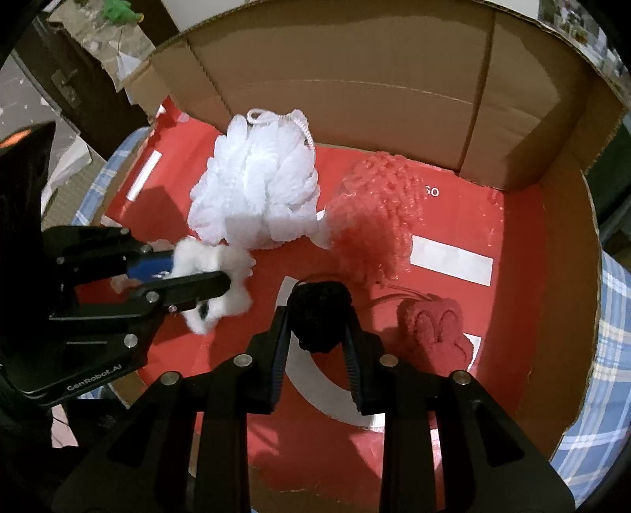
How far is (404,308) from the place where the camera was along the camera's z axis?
0.460 ft

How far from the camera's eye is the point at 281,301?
0.157 m

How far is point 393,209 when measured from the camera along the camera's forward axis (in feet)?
0.375

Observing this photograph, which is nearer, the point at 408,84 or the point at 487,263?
the point at 408,84

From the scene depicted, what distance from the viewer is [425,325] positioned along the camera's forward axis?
11.2cm

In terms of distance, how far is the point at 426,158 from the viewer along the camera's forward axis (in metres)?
0.165

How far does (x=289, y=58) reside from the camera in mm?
126

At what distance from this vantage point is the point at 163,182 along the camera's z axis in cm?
20.5

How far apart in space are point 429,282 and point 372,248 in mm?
56

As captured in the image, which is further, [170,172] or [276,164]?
[170,172]

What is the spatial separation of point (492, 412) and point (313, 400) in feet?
0.358

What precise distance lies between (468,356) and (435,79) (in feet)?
0.500

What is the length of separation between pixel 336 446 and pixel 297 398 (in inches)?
1.64

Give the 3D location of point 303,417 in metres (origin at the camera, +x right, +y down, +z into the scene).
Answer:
(-0.006, 0.103, 0.126)

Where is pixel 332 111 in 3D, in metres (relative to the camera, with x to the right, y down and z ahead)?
(0.014, -0.106, 0.163)

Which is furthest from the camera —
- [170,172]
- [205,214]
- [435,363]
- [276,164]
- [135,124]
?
[135,124]

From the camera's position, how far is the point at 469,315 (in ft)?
0.421

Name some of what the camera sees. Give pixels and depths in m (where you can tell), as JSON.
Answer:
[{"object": "black pompom", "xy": [319, 315], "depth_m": 0.104}, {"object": "cardboard box", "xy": [552, 245]}]
